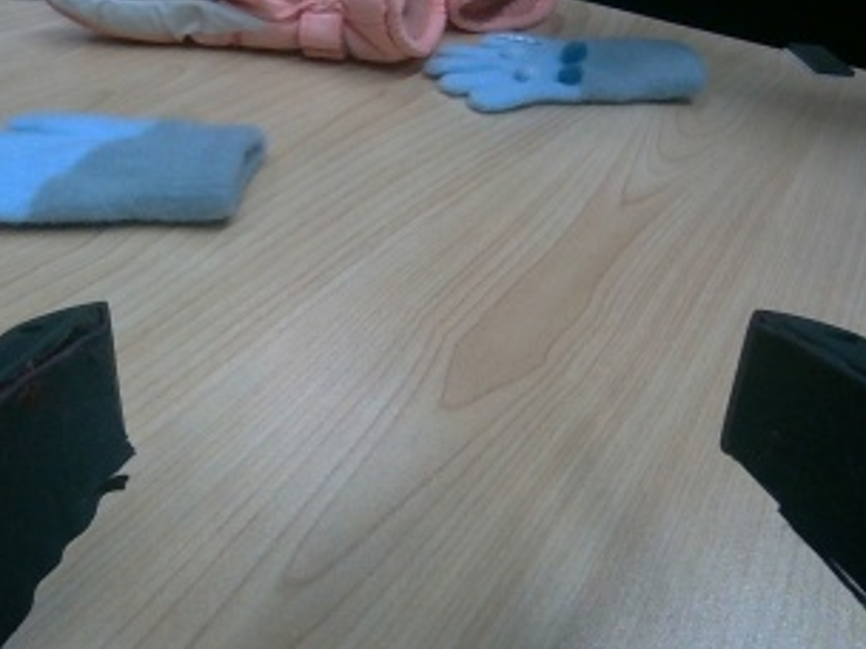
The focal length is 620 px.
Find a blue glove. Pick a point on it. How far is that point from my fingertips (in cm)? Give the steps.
Where the fingertips would meet: pixel (417, 349), depth ≈ 11.4 cm
Blue glove: pixel (517, 72), depth ≈ 31.0 cm
Ahead = object depth − fingertip depth = 31.0 − 11.4 = 19.6 cm
Right of the fingertips ≈ 6.7 cm
Down from the fingertips ≈ -12.6 cm
Total distance = √(ahead² + right² + down²) = √(19.6² + 6.7² + (-12.6)²) = 24.2 cm
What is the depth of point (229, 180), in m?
0.21
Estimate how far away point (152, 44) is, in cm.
33.6
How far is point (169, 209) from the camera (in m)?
0.21
